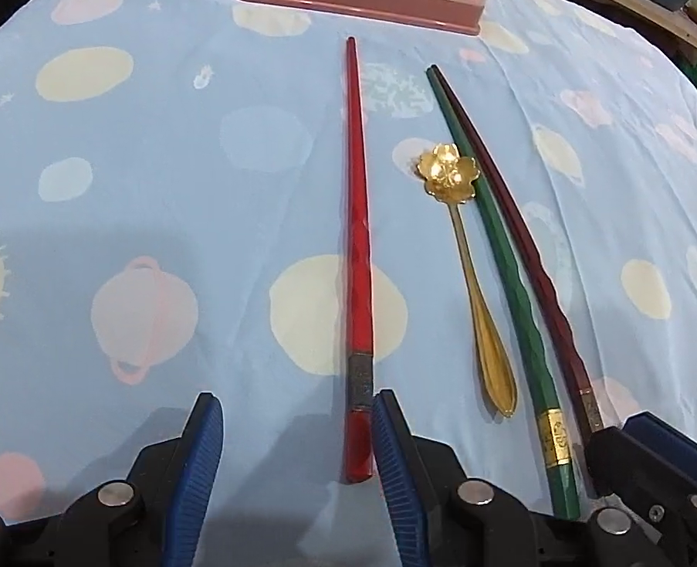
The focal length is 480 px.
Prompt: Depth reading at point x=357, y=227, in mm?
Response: around 176 mm

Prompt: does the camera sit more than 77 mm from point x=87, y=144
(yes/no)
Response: yes

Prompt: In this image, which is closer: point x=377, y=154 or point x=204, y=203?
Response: point x=204, y=203

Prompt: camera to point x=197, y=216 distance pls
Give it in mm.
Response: around 165 mm

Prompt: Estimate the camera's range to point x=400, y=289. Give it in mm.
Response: around 168 mm

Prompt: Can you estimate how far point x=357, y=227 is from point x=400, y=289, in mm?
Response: around 28 mm

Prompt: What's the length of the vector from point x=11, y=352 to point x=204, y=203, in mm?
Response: around 88 mm

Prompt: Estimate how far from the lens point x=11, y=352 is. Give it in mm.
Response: around 121 mm

